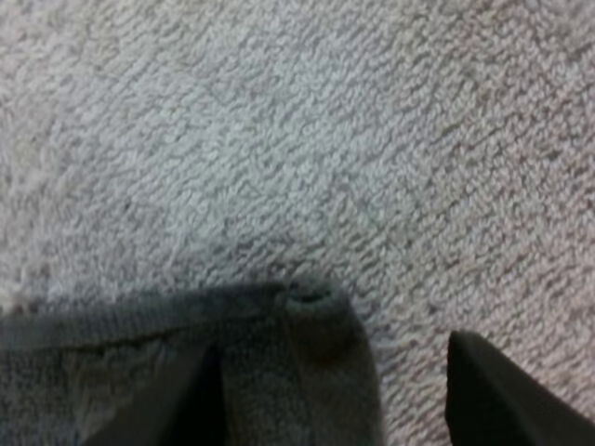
The camera's distance to pixel [92, 144] comes out to 0.13 metres.
In this image, the depth of pixel [95, 356] is roughly 0.13 metres.
Measured from the camera, pixel [120, 65] is 0.13 metres away.
